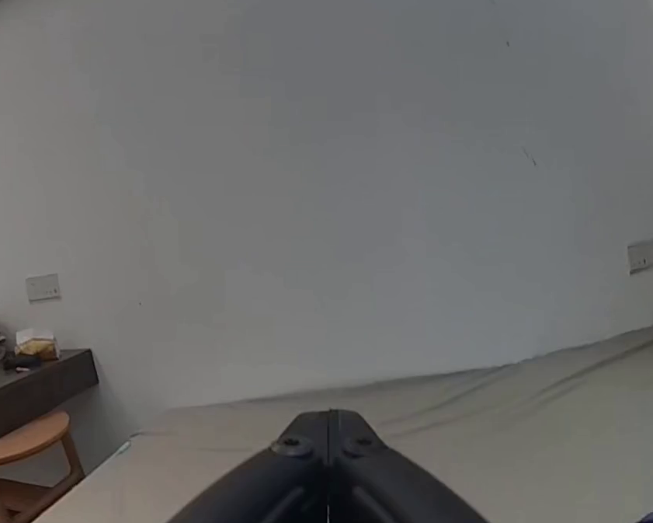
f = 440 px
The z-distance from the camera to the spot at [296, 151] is 53 in.
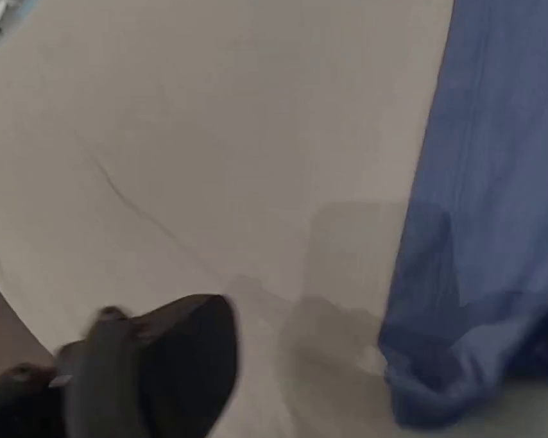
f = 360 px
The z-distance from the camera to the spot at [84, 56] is 11 in.
